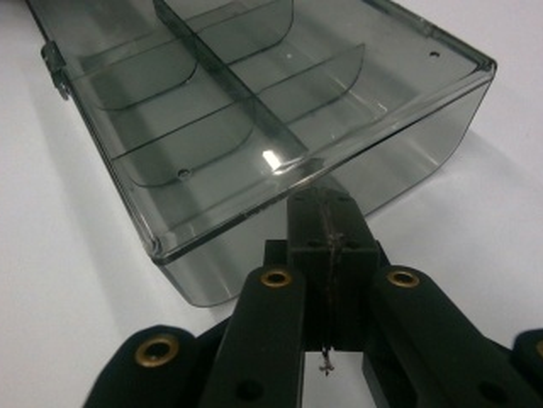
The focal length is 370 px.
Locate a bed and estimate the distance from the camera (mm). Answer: Not in frame.
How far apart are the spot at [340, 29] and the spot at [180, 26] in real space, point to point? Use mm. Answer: 87 mm.
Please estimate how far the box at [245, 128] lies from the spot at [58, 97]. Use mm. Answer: 113 mm.
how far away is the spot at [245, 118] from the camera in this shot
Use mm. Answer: 168 mm.
